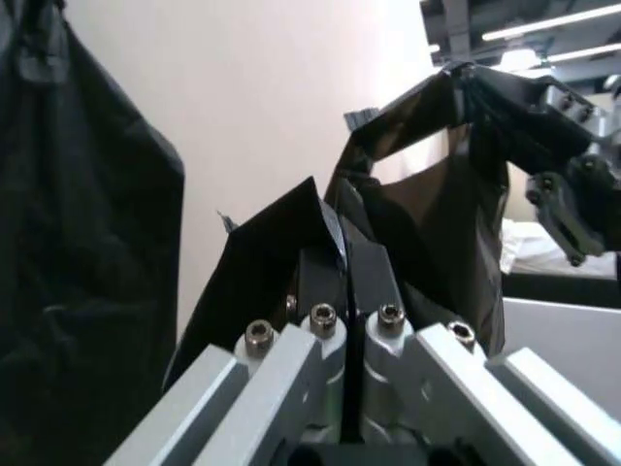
Would you say the spot at (137, 333) or the spot at (43, 414) is farther from the camera? the spot at (137, 333)
What's the distance to the spot at (150, 267) from the camera position in inches? 16.3 in
The spot at (261, 193) is further than the spot at (29, 53) by how much in inches? 16.6 in
How far off is the spot at (147, 389) from whoever took this picture in inches? 16.6 in
Distance from the spot at (43, 414) to the spot at (29, 53) in inches? 10.3 in
So how far away from us is the spot at (167, 225) in this picture in inches? 16.9 in
I need the actual distance from the spot at (147, 389) to the spot at (137, 333), not the on-screen one. Measure in inches. 2.5 in
